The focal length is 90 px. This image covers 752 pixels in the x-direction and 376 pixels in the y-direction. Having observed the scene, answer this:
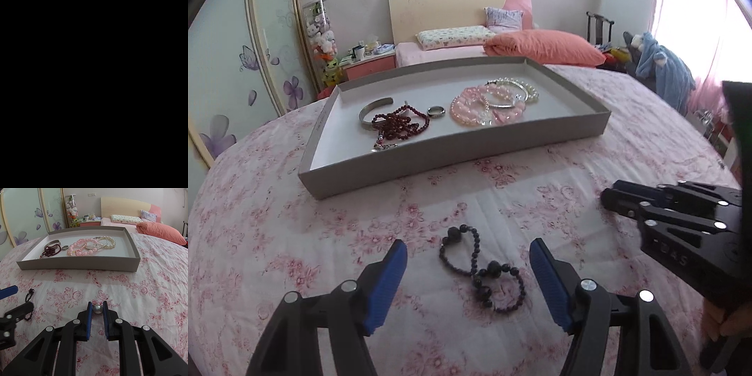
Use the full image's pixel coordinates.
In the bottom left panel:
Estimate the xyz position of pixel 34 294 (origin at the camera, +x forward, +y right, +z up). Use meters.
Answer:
(0.150, -0.120, -0.025)

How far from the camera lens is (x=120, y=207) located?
1.394 meters

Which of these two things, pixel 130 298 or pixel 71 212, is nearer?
pixel 130 298

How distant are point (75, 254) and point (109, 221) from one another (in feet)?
5.475

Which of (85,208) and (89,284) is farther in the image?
(85,208)

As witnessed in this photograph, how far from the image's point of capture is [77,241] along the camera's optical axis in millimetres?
237

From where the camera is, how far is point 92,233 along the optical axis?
0.296 meters

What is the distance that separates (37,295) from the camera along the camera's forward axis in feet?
0.489

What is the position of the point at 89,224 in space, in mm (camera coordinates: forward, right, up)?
(1603, -117, 1210)

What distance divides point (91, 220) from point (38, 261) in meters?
1.863

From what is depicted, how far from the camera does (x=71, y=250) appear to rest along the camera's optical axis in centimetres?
22.0

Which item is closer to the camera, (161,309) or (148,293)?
(161,309)

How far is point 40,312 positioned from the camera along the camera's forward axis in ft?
0.413

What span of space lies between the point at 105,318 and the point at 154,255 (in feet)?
0.746

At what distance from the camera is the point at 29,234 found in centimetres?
87.7

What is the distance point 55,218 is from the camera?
51.94 inches

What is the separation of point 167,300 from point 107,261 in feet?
0.437
